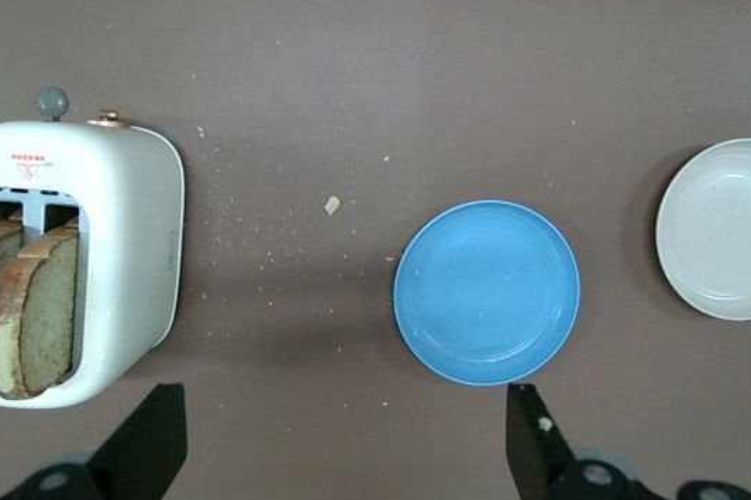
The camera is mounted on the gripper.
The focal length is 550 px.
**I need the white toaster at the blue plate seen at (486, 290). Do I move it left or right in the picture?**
right

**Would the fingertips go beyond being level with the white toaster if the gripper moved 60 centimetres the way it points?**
Yes

